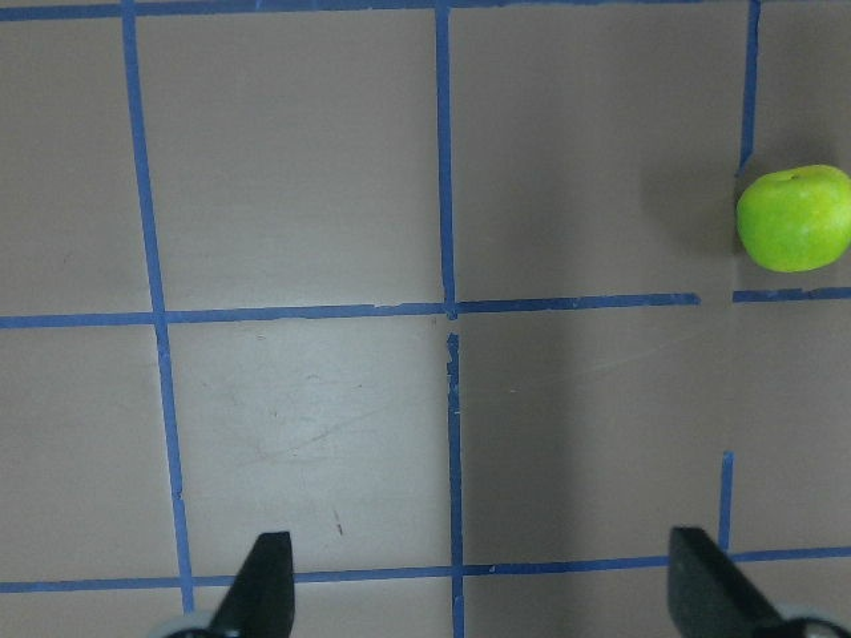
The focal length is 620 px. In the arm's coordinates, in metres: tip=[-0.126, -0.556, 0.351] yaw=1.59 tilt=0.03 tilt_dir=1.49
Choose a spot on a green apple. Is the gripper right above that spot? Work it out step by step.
Green apple: at (793, 213)
Going straight down, the gripper lands at: (432, 340)
Offset right in the picture ≈ 0.258 m
Offset up in the picture ≈ 0.096 m
Picture right, in the arm's axes = (cos(yaw), sin(yaw)) = (cos(1.59), sin(1.59)) = (-0.019, 1.000)
Picture up, in the arm's axes = (-sin(yaw), cos(yaw)) = (-1.000, -0.019)
Move = offset right * picture right + offset up * picture up = 0.258 * (-0.019, 1.000) + 0.096 * (-1.000, -0.019) = (-0.101, 0.256) m
New position = tip + move = (-0.126, -0.556) + (-0.101, 0.256) = (-0.227, -0.300) m
Distance to move = sqrt((-0.101)^2 + 0.256^2) = 0.275 m
Lined up (within 0.02 m)? 0.275 >= 0.02, so no
